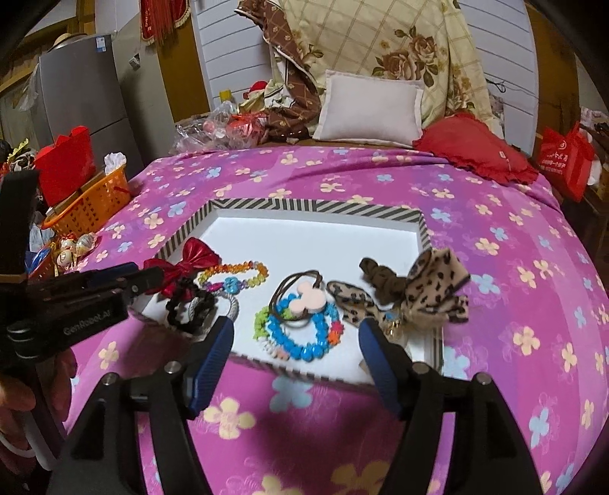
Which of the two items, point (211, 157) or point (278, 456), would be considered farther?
point (211, 157)

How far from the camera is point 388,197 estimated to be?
0.371m

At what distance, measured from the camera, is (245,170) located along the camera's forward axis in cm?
54.9

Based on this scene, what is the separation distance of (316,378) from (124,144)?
1.611 metres

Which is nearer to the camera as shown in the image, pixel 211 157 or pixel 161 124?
pixel 211 157

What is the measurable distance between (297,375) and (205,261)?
7.62 inches

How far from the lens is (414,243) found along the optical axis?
0.894 ft

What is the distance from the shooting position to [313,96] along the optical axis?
0.790 m

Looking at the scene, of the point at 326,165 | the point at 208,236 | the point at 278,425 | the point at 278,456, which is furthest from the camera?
the point at 326,165

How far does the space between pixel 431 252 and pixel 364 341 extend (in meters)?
0.074

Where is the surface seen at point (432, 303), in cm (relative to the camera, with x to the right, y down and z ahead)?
(9.6, 3.0, 14.0)

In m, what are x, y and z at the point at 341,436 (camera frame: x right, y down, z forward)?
(0.036, 0.132, 0.136)

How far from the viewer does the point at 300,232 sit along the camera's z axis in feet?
1.048

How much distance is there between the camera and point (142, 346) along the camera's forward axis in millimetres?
213

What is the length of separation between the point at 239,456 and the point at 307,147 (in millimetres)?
664

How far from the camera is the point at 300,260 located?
279mm

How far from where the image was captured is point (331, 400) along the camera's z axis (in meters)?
0.159

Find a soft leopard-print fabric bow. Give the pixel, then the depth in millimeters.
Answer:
(434,293), 140 millimeters
